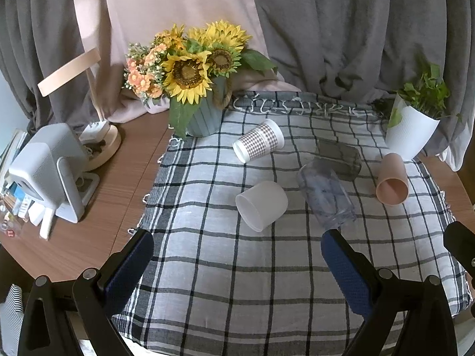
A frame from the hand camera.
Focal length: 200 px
If a flash went off at the camera, which object would its light reach last, the frosted white cup at <264, 202> or the sunflower vase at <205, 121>?
the sunflower vase
First claim: the sunflower vase is not nearer the camera than the frosted white cup at <264, 202>. Second claim: the frosted white cup at <264, 202> is not nearer the camera than the sunflower vase. Which is mistaken, the first claim or the second claim?
the second claim
